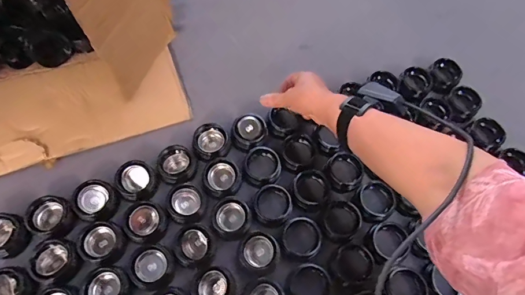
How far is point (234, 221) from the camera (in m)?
0.555
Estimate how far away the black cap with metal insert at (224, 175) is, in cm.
59.2
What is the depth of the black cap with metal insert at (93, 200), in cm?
56.3
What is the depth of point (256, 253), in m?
0.533
